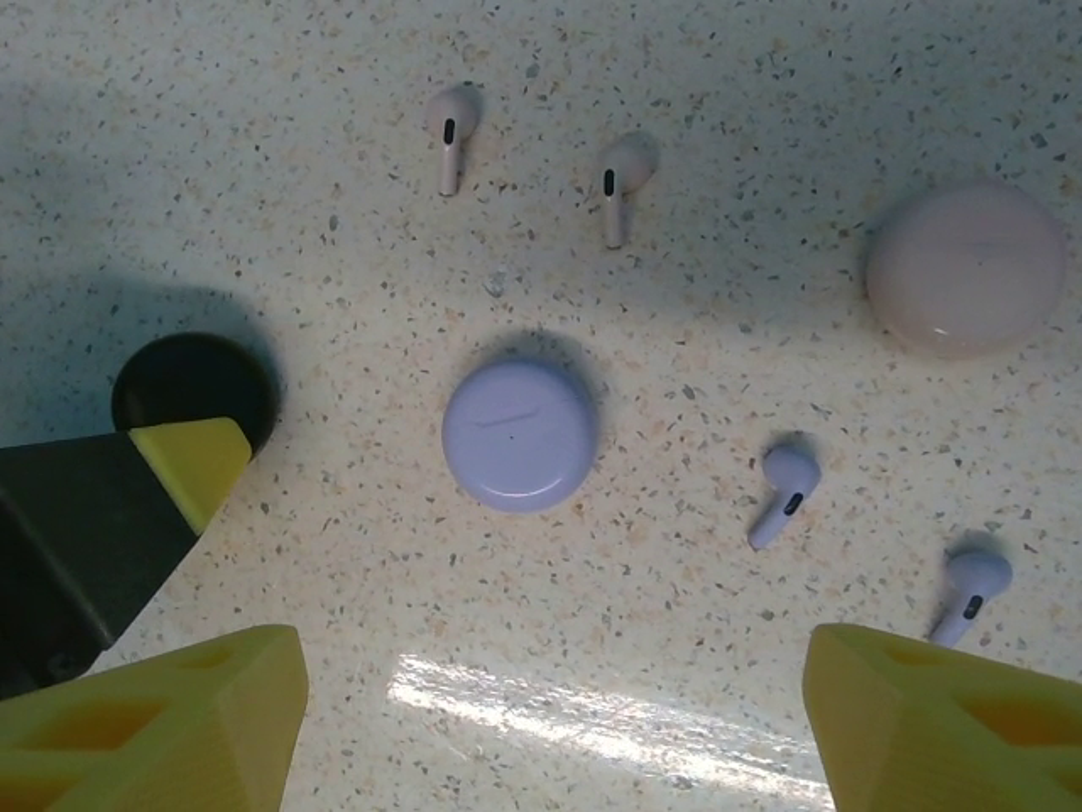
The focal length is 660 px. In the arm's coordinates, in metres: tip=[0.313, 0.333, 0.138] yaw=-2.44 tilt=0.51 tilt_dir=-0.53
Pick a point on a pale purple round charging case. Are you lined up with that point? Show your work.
Pale purple round charging case: pixel (519, 422)
Spot straight below the gripper: (622, 527)
Gap right in the picture ≈ -0.029 m
Gap up in the picture ≈ 0.035 m
Picture right, in the arm's axes = (cos(yaw), sin(yaw)) = (cos(-2.44), sin(-2.44)) = (-0.764, -0.645)
Picture up, in the arm's axes = (-sin(yaw), cos(yaw)) = (0.645, -0.764)
Move = gap right × picture right + gap up × picture up = -0.029 × (-0.764, -0.645) + 0.035 × (0.645, -0.764) = (0.045, -0.008) m
Target = tip + move = (0.313, 0.333) + (0.045, -0.008) = (0.358, 0.325) m
Distance to move = √(0.045² + (-0.008)²) = 0.046 m
Lined up (within 0.02 m)? 0.046 ≥ 0.02, so no
